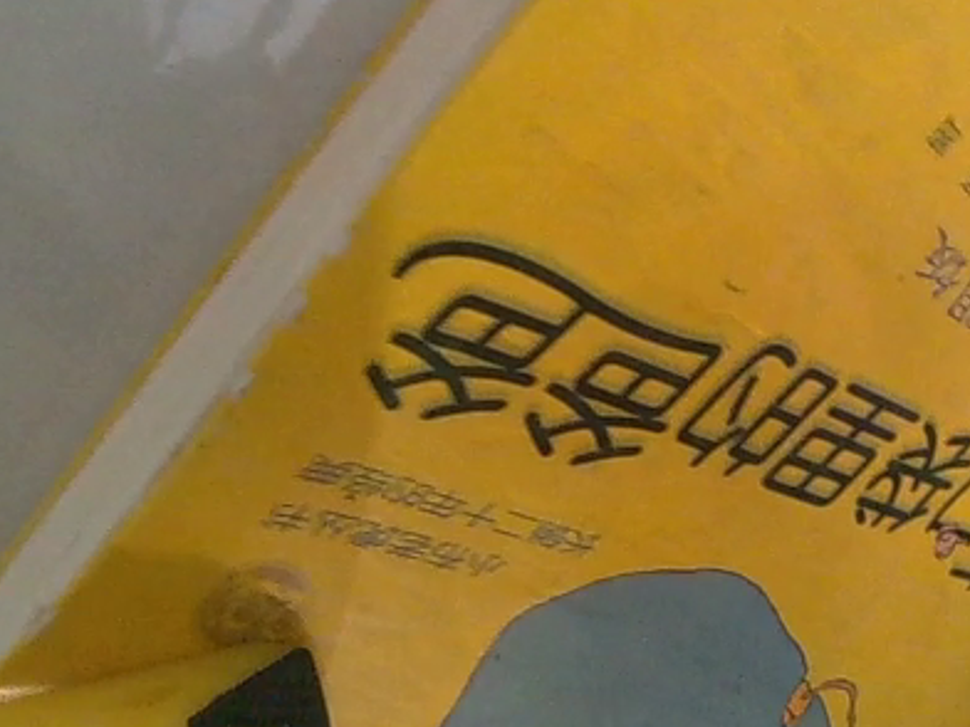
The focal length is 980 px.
need to line up on the yellow picture book located at 778,221, how much each way
Measure in cm. 1.2 right, 4.1 up
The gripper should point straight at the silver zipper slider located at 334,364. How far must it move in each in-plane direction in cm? Not in frame.
